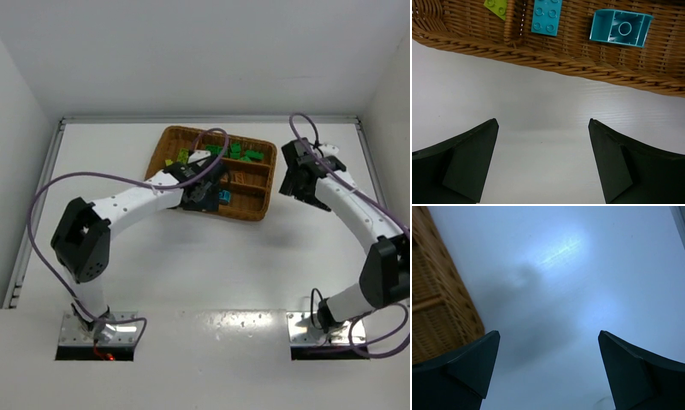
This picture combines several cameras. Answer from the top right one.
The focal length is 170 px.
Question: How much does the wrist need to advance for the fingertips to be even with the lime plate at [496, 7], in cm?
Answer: The remaining forward travel before the fingers are even with the lime plate at [496, 7] is 13.0 cm.

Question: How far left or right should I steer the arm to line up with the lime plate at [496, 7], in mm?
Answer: Lining my fingers up with the lime plate at [496, 7] takes a sideways move of 56 mm left.

